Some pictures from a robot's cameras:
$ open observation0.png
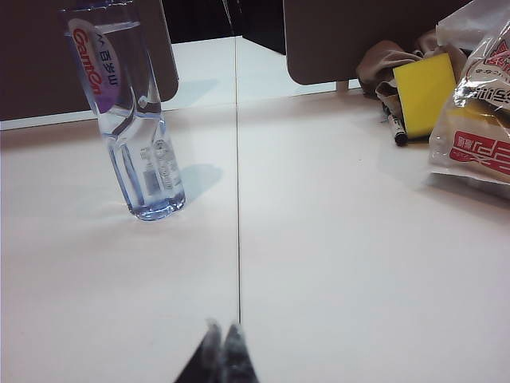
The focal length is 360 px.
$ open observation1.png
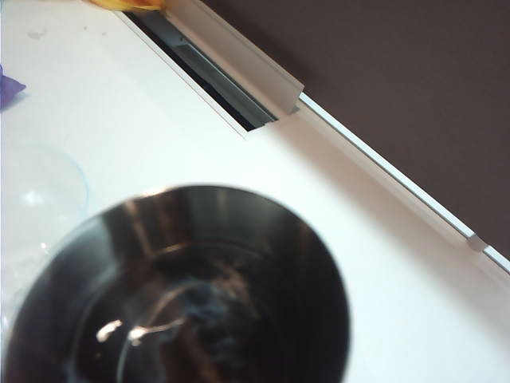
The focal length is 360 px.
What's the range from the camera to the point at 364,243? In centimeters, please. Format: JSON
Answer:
{"result_cm": 43.8}
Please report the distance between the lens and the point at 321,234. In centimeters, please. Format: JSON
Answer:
{"result_cm": 43.0}
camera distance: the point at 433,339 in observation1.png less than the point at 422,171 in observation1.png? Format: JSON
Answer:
{"result": true}
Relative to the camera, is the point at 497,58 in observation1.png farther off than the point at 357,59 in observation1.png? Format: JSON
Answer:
{"result": false}
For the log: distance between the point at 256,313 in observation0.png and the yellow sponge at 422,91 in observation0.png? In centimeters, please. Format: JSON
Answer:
{"result_cm": 35.8}
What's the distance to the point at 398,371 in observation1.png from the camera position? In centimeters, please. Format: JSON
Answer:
{"result_cm": 34.7}
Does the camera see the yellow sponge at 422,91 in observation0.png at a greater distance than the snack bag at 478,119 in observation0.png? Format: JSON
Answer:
{"result": true}
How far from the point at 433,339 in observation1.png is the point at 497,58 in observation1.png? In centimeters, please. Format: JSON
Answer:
{"result_cm": 29.6}
